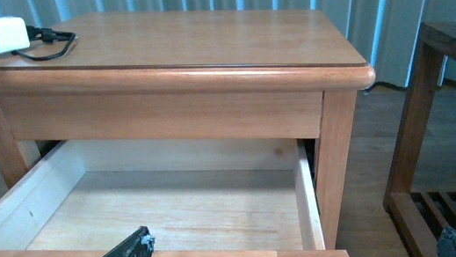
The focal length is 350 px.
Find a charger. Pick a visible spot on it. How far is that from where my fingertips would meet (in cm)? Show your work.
Where the fingertips would meet: at (287, 236), depth: about 10.0 cm
Charger: at (2, 34), depth: about 39.7 cm
Forward = object depth - fingertip depth = 39.7 - 10.0 = 29.7 cm
Right of the fingertips: about -30.3 cm
Down from the fingertips: about -16.3 cm
Distance = sqrt(forward^2 + right^2 + down^2) = sqrt(29.7^2 + (-30.3)^2 + (-16.3)^2) = 45.5 cm
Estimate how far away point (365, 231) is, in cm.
84.7
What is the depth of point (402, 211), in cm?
82.5
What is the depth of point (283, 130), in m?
0.416
